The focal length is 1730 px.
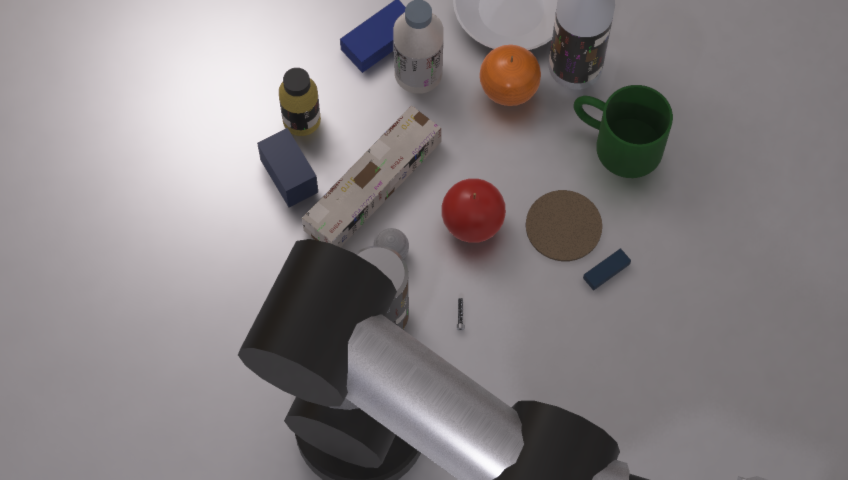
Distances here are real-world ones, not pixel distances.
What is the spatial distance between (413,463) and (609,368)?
0.24 meters

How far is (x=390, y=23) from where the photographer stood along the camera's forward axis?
6.647ft

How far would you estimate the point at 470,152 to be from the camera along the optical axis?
6.524 ft

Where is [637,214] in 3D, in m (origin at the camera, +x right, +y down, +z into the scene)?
(0.242, -0.029, 1.958)

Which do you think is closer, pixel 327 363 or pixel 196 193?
pixel 327 363

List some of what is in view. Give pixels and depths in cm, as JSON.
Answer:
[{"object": "mug", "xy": [630, 129], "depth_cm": 199.7}, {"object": "box", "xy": [372, 178], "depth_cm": 193.5}]

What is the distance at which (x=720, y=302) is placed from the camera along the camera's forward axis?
1.92 metres

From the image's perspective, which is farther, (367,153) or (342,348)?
(367,153)

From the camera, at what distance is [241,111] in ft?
6.59

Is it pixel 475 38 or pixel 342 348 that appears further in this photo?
pixel 475 38

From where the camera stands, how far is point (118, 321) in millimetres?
1905

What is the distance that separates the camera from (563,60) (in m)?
1.97

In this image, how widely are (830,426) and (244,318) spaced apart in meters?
0.65

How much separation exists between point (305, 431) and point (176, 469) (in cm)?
18.8

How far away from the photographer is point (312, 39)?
204.7 centimetres

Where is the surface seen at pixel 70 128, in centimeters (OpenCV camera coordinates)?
(-40.9, -12.9, 199.9)

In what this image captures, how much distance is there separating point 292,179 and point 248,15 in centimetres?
25.0

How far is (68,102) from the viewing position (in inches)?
79.24
